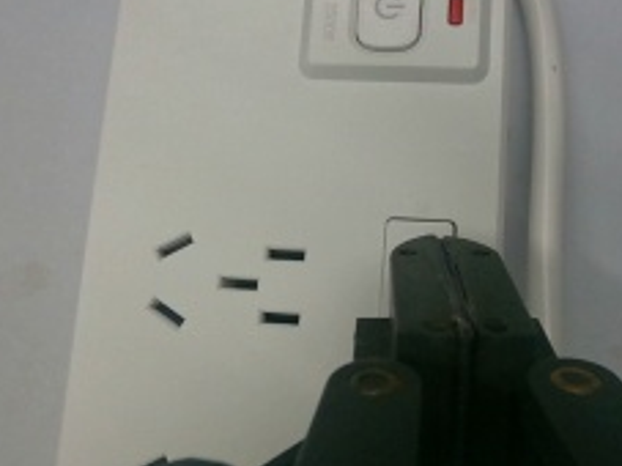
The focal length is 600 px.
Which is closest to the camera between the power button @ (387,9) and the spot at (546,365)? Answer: The spot at (546,365)
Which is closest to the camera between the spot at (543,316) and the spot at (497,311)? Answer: The spot at (497,311)
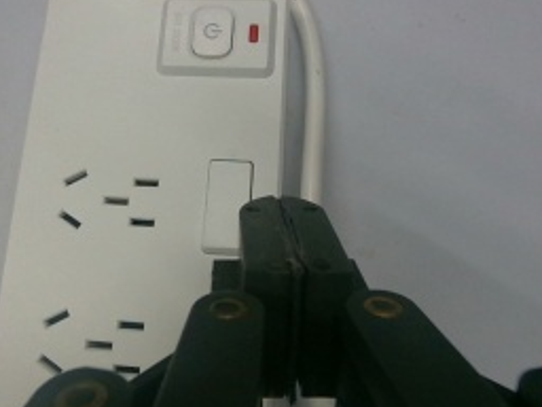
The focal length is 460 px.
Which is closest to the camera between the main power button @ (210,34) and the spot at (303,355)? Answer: The spot at (303,355)
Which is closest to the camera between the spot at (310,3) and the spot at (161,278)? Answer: The spot at (161,278)
